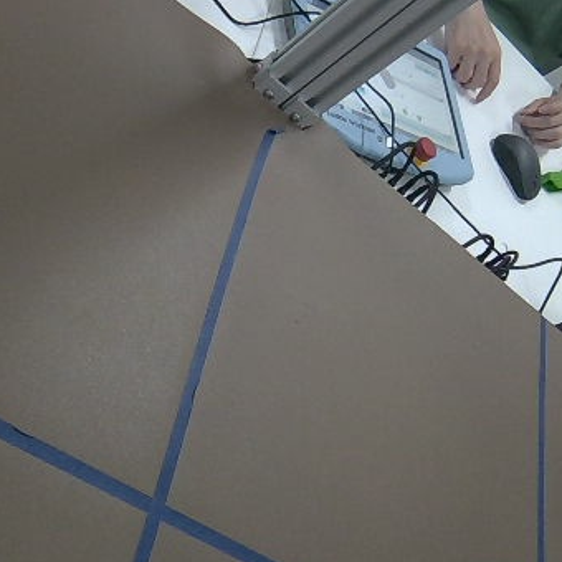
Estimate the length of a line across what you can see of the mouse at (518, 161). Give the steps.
True size ≈ 10.4 cm
Edge pixels: (505, 134), (536, 196)
Apparent size = √((536 − 505)² + (196 − 134)²) = 69 px
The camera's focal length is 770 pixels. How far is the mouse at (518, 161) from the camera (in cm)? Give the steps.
Depth = focal length × true size ÷ apparent size = 770 × 10.4 ÷ 69 = 116.1 cm
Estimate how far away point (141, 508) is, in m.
0.458
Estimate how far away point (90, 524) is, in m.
0.434
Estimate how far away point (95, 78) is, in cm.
55.7
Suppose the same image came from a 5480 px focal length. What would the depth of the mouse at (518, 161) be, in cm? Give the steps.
Depth = focal length × true size ÷ apparent size = 5480 × 10.4 ÷ 69 = 826.0 cm
